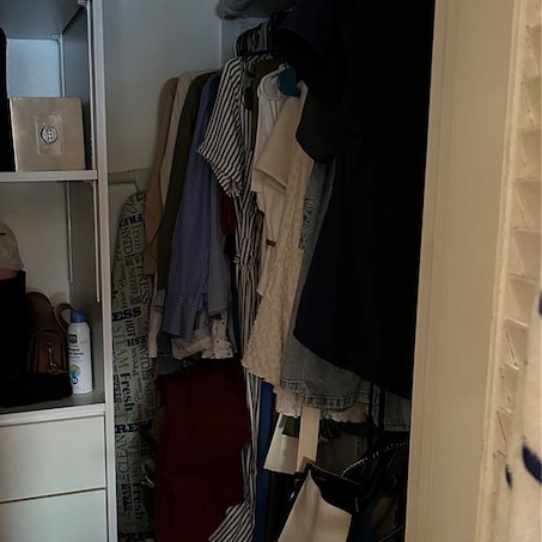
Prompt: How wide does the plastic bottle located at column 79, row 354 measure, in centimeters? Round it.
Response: About 5 centimeters.

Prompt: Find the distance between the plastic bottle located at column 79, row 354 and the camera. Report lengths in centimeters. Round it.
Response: About 244 centimeters.

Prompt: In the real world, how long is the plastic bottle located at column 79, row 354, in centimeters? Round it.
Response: About 19 centimeters.

